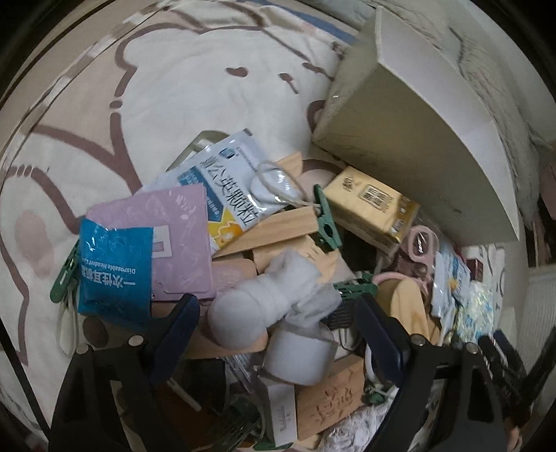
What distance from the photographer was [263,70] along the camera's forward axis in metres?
0.192

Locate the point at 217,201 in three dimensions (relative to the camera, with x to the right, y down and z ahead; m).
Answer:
(-0.035, -0.022, 0.125)

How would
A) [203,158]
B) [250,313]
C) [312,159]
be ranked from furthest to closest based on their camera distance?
[312,159], [203,158], [250,313]

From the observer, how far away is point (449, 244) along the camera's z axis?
23.1 cm

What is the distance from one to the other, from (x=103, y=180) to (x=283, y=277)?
0.488 feet

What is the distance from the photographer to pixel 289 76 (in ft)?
0.661

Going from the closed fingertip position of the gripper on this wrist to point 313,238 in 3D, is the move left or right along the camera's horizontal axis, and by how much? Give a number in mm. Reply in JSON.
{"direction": "right", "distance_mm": 28}

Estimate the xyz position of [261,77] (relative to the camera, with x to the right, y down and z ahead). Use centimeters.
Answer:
(-1.6, -18.2, 19.0)

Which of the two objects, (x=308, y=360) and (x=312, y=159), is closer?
(x=308, y=360)

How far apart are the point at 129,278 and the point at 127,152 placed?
0.101m

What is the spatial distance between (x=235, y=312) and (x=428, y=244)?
0.166 m

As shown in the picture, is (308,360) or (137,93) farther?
(137,93)

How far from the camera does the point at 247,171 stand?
133mm

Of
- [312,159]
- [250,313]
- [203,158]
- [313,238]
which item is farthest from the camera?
[312,159]

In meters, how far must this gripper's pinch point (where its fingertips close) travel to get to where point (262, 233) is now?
0.039

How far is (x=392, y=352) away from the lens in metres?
0.065

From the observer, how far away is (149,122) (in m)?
0.137

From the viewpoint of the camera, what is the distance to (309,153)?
7.52 inches

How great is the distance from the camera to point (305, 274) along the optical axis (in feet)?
0.383

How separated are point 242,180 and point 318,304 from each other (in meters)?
0.087

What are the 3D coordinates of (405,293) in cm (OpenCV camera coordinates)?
(9.9, 4.2, 13.8)

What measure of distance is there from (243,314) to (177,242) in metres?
0.055

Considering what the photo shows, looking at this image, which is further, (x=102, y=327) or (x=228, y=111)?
(x=228, y=111)

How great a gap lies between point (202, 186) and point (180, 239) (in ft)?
0.107

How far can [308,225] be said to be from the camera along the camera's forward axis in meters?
0.136

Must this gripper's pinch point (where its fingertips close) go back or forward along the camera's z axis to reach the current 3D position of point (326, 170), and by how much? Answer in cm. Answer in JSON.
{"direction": "forward", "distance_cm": 6.1}

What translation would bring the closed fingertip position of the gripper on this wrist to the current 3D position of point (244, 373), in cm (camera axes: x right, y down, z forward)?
(-2.3, 6.4, 0.3)
